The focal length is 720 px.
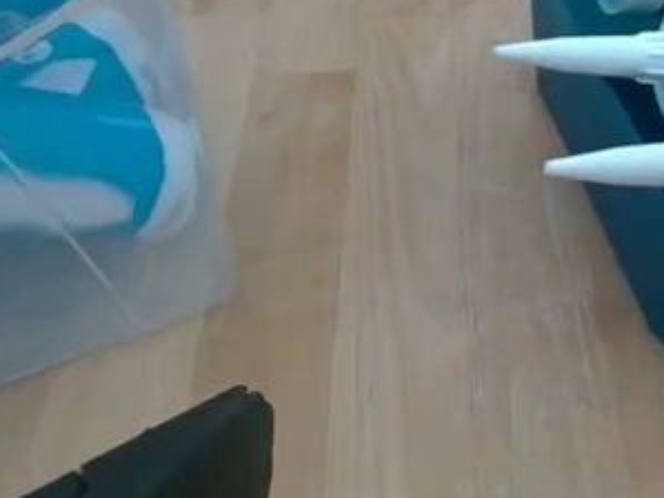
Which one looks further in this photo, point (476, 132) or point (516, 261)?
point (476, 132)

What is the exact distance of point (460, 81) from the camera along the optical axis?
335mm

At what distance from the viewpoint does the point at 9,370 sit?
25.8 cm

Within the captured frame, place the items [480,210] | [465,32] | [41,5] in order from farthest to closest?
[465,32], [480,210], [41,5]

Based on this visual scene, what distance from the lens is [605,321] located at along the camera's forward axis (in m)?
0.24

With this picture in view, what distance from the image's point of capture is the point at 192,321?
0.27 meters

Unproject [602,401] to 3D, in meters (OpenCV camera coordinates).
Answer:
(0.089, 0.050, 0.224)

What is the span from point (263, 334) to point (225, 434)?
6.70 inches

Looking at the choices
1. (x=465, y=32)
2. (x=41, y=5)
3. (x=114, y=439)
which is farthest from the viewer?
(x=465, y=32)

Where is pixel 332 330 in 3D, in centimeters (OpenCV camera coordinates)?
(0.1, 2.9, 25.7)

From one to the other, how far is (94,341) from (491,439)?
0.456 ft

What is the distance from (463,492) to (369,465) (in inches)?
1.19

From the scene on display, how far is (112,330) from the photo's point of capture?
0.853 ft

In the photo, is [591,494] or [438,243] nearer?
[591,494]

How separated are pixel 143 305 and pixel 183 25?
186mm

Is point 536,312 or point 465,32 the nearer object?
point 536,312

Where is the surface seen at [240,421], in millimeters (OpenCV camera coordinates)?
(-11, 22, 94)

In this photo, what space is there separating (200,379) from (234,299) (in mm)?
34

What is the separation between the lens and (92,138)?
0.20 m

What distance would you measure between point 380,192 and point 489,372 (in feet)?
0.31

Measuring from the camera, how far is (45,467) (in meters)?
0.24

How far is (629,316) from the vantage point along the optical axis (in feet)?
0.80

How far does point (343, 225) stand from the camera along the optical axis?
0.29 m
